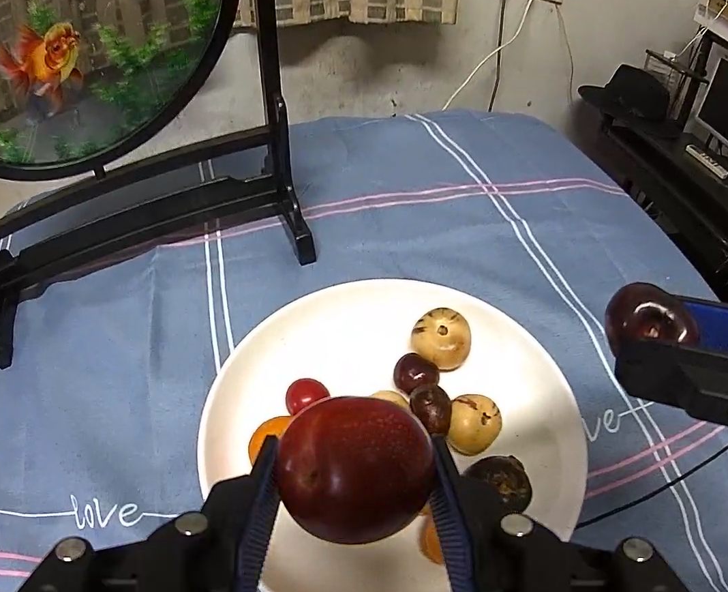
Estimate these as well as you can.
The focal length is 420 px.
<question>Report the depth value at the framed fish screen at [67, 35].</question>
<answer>0.218 metres</answer>
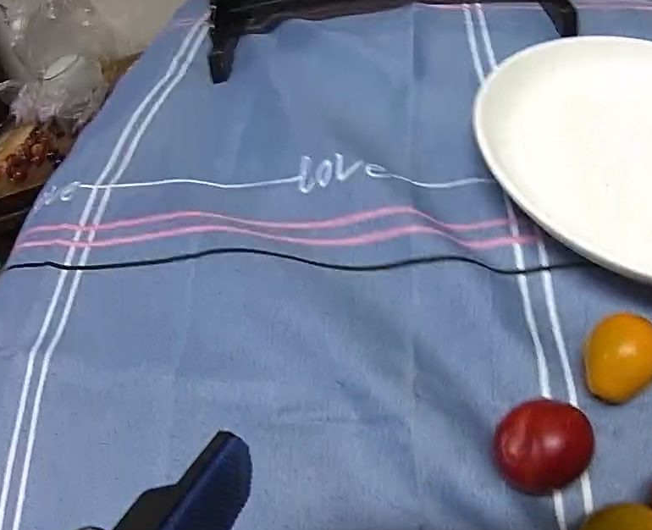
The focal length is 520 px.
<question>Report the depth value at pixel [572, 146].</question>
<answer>0.311 metres</answer>
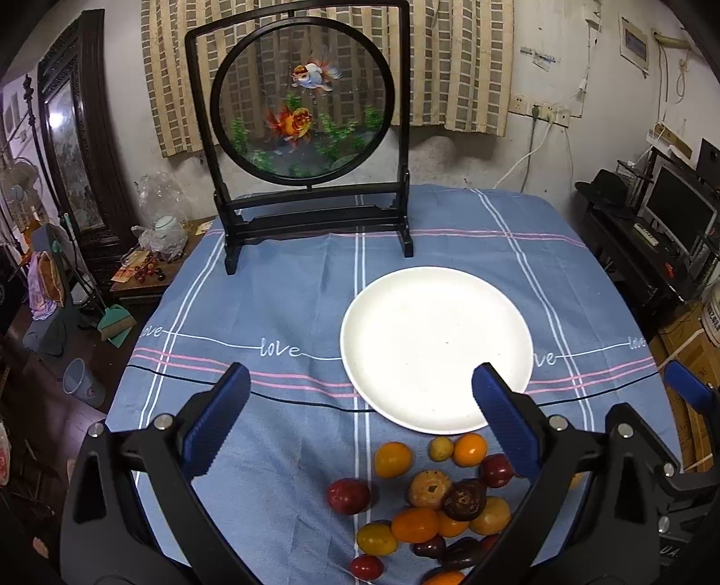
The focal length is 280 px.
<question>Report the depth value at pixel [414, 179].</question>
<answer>1.132 metres</answer>
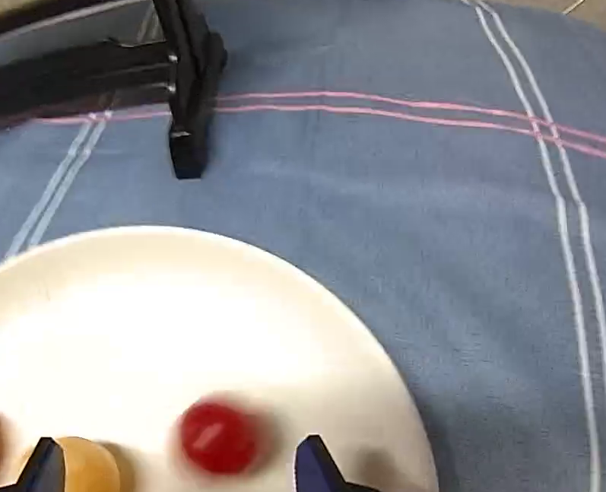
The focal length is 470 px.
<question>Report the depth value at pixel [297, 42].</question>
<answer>0.343 metres</answer>
